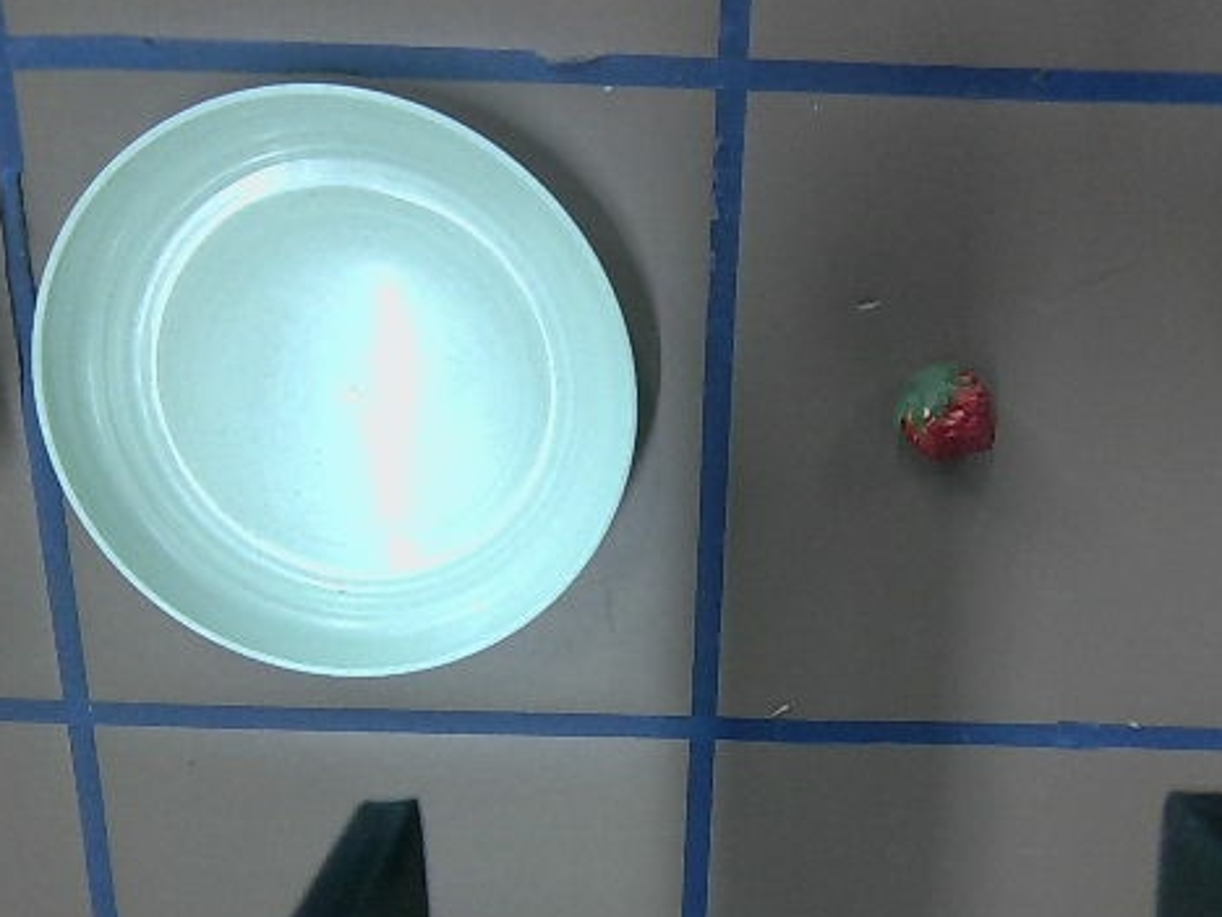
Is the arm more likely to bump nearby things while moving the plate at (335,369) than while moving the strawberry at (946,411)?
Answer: yes
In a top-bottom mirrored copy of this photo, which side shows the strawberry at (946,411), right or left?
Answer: right
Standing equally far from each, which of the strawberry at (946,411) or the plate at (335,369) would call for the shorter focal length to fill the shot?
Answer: the plate
